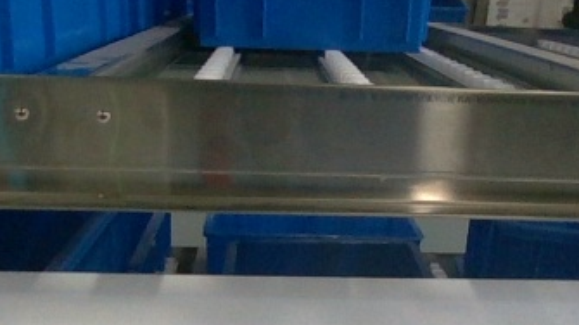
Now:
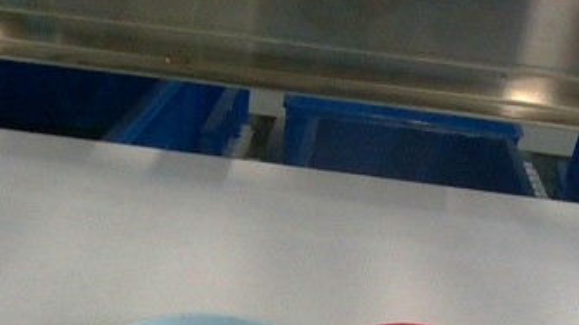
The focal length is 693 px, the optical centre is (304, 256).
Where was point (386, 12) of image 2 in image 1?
[276, 140]
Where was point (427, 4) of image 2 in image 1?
[308, 131]
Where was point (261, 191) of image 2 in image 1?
[190, 297]
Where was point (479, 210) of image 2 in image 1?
[377, 292]
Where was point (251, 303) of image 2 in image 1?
out of view
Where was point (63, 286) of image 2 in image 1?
out of view
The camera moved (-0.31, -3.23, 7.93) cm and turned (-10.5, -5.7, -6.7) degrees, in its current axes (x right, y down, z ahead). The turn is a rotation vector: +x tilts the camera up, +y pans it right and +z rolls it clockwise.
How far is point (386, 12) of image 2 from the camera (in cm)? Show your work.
In image 1: (276, 140)
Lens distortion: small
With the camera's turn undone = (276, 140) rotated by (10.5, 5.7, 6.7) degrees = (368, 5)
Parallax in x = 368 - 386 = -18 px
Pixels from centre = 368 - 304 = 64 px
Depth = (focal length * move right - pixels from centre * move ahead) / parallax = (693 * (-0.31) - 64 * 7.93) / (-18) = (-214.83 - 507.52) / (-18) = -722.35 / (-18) = 40.1 cm
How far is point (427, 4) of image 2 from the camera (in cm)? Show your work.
In image 1: (308, 131)
Lens distortion: small
With the camera's turn undone = (308, 131) rotated by (10.5, 5.7, 6.7) degrees = (402, -2)
Parallax in x = 402 - 427 = -25 px
Pixels from centre = 402 - 304 = 98 px
Depth = (focal length * move right - pixels from centre * move ahead) / parallax = (693 * (-0.31) - 98 * 7.93) / (-25) = (-214.83 - 777.14) / (-25) = -991.97 / (-25) = 39.7 cm
